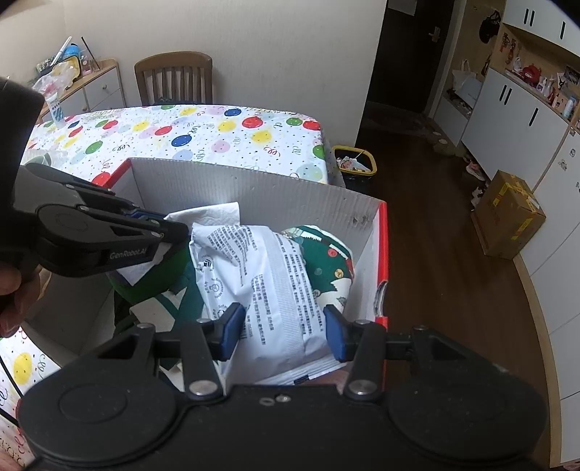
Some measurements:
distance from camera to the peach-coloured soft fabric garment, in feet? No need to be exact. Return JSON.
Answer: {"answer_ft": null}
Tell me how far into the scene the spot at column 459, row 60 sits, measured from the camera. Report lengths in feet. No need to be exact. Return JSON.
Answer: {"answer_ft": 6}
Locate a wooden chair and estimate the distance from the camera (feet). Return JSON.
Answer: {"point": [174, 76], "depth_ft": 3}
Find the real distance, not the image one, between the spot at column 234, row 141 and the spot at column 415, row 39. Report lengths in feet. No need to be exact. Return JSON.
Answer: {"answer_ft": 9}
Give the pixel coordinates of the puffy white packet. Return JSON.
Answer: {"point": [275, 275]}
